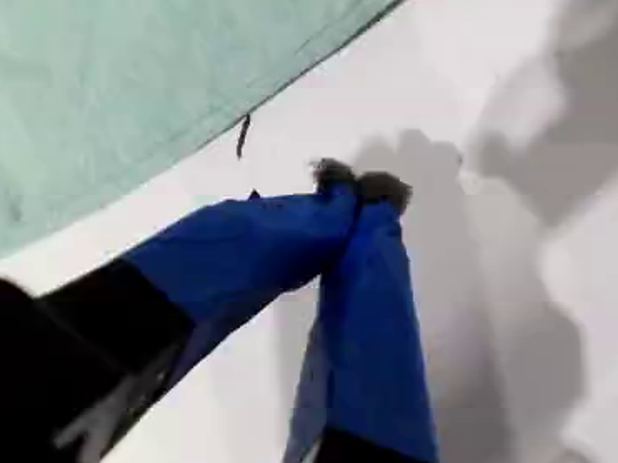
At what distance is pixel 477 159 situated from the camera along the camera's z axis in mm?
181

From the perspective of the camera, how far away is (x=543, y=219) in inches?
6.86

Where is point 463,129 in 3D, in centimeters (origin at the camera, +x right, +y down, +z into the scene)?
(3.5, -2.3, 18.2)

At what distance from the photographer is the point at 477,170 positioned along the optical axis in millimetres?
181

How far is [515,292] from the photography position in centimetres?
17.9

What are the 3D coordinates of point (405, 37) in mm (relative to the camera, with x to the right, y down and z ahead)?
(22, -45, 189)

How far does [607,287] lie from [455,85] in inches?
2.16

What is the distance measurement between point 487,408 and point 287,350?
0.180 ft

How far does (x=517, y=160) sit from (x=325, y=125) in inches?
1.87

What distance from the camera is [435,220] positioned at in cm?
18.8

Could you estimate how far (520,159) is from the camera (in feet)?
0.577

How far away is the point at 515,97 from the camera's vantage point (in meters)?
0.175

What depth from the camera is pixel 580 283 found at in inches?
6.73

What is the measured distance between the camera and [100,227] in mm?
241

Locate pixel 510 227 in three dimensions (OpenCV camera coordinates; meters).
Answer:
(0.044, -0.001, 0.179)

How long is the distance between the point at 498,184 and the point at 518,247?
1.5cm
